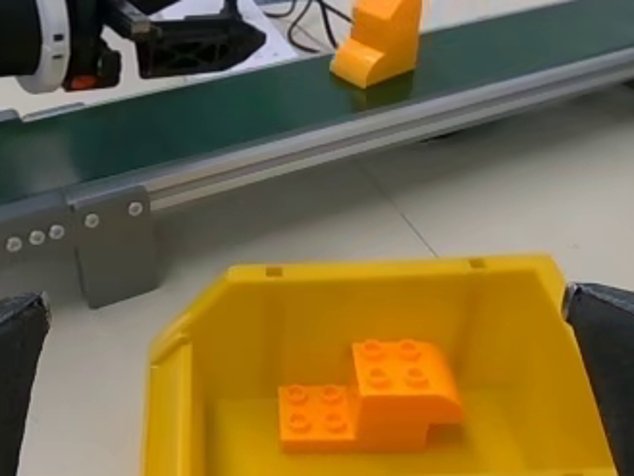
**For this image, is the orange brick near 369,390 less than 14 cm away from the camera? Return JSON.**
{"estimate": false}

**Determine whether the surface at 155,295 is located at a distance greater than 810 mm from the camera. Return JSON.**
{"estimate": false}

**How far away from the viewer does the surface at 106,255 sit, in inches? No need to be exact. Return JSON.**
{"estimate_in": 16}

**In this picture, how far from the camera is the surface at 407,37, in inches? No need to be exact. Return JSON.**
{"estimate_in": 19}

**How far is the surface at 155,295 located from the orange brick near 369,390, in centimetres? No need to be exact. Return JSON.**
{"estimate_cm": 15}

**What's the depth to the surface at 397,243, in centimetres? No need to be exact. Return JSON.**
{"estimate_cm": 48}

